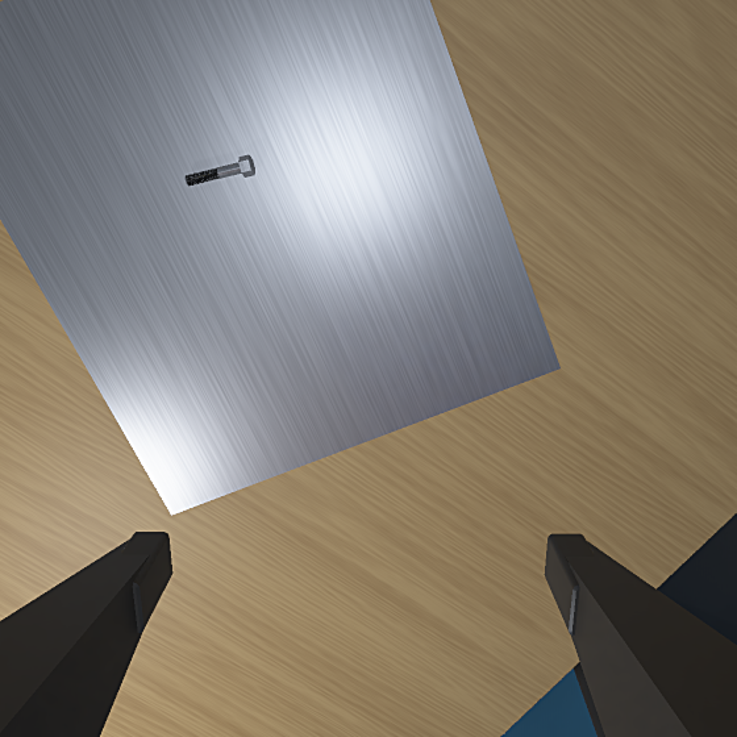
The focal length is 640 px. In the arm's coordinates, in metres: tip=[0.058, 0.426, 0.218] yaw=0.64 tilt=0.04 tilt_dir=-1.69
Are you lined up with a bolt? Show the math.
Bolt: pixel (224, 171)
Where the gripper would land: (380, 309)
Offset right in the picture ≈ -0.082 m
Offset up in the picture ≈ 0.075 m
Picture right, in the arm's axes = (cos(yaw), sin(yaw)) = (cos(0.64), sin(0.64)) = (0.802, 0.597)
Picture up, in the arm's axes = (-sin(yaw), cos(yaw)) = (-0.597, 0.802)
Move = offset right × picture right + offset up × picture up = -0.082 × (0.802, 0.597) + 0.075 × (-0.597, 0.802) = (-0.111, 0.011) m
New position = tip + move = (0.058, 0.426) + (-0.111, 0.011) = (-0.053, 0.437) m
Length of the move = √((-0.111)² + 0.011²) = 0.112 m
Lined up (within 0.02 m)? 0.112 ≥ 0.02, so no
